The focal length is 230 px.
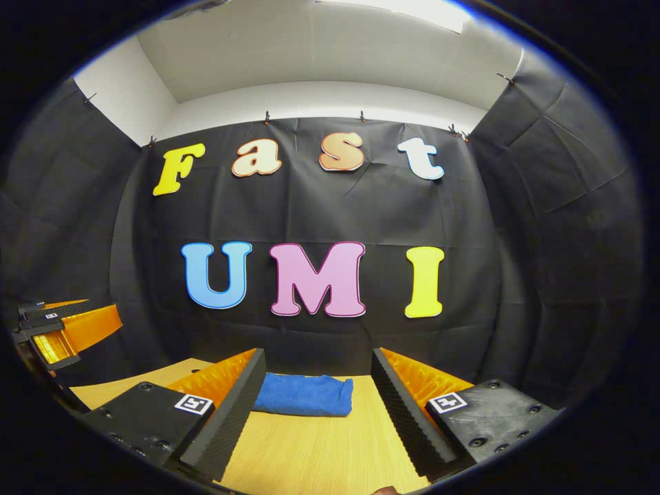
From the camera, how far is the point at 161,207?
0.839 metres

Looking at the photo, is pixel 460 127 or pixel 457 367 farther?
pixel 460 127

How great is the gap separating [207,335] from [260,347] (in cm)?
24.9

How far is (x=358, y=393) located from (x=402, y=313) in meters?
0.386

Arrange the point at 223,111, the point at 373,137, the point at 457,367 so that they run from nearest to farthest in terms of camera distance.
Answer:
the point at 457,367, the point at 373,137, the point at 223,111

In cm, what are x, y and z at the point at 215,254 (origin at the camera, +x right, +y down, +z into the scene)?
(-46.7, 2.8, 81.3)

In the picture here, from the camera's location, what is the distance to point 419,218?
0.847 meters

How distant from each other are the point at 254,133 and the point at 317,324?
106.0 cm

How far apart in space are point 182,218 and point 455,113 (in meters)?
1.846

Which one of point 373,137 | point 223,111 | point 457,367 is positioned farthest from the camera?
point 223,111

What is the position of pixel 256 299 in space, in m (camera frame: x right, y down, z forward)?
(-0.283, 0.228, 0.794)

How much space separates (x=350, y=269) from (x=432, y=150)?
798 millimetres

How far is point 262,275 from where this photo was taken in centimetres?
80.5

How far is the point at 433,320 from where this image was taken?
2.550ft

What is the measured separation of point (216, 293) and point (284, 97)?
145.2 centimetres

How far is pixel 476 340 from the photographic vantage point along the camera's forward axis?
74.2cm

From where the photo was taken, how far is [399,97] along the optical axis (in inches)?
44.03

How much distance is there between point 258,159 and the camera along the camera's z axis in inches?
35.23

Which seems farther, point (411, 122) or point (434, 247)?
point (411, 122)

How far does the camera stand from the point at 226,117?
1138 mm

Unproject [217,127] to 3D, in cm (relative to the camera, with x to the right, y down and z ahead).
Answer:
(-60.7, -77.5, 93.8)

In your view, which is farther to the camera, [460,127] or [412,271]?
[460,127]

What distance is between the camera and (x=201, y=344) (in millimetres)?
773
